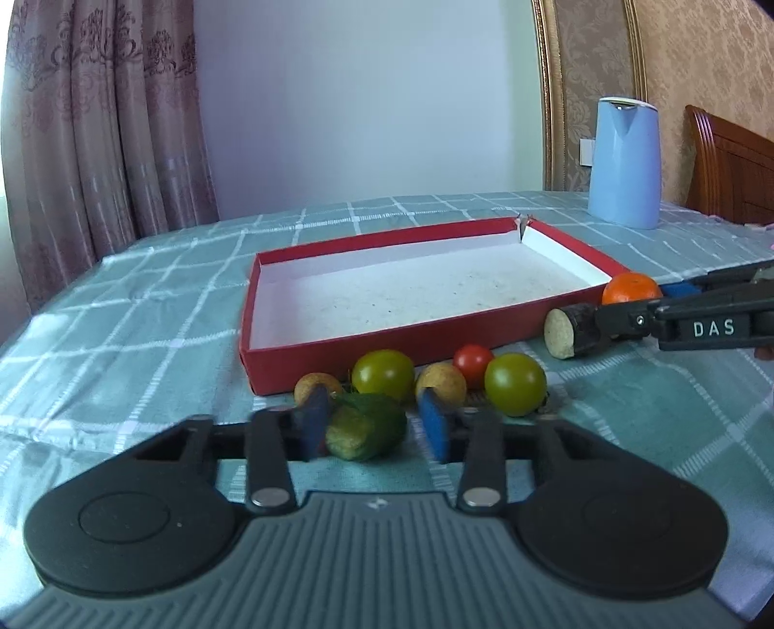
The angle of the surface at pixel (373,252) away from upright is 19°.
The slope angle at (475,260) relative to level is 2°.
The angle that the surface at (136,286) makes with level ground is 0°.
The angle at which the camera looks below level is 29°.
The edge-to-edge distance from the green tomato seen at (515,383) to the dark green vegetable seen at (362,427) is 1.9 inches.
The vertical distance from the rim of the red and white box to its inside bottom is 1.2 inches.
